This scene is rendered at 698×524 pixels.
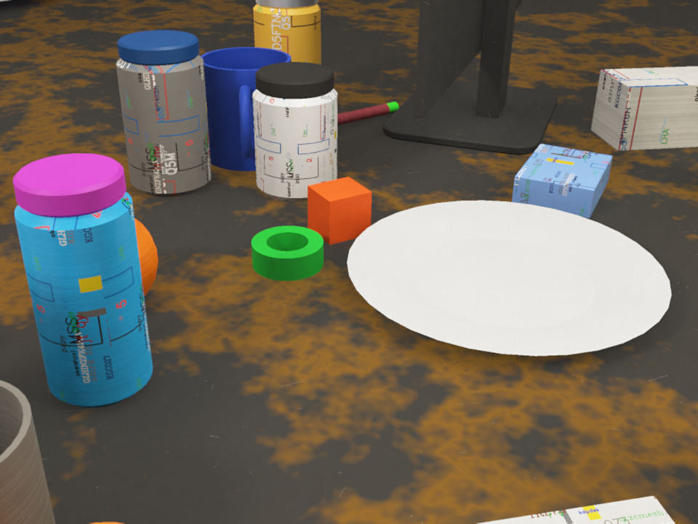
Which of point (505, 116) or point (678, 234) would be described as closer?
point (678, 234)

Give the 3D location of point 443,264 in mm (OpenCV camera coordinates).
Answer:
(72, 2, 620)

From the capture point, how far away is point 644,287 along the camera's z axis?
576mm

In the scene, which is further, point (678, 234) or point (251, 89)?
point (251, 89)

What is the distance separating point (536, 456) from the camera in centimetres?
43.8

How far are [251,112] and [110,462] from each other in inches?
16.40

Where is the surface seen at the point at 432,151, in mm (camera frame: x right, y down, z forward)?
(87, -115, 845)

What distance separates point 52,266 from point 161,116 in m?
0.301

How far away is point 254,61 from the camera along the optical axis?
2.709 ft

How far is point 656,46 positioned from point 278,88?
81.8 cm

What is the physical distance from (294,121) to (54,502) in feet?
1.259

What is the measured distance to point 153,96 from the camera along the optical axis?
0.684 metres

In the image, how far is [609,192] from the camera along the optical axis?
0.757 m

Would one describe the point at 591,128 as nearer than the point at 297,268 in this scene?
No

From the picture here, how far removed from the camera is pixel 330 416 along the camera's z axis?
0.465m

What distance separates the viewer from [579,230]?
2.152ft

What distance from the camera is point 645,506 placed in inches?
13.75
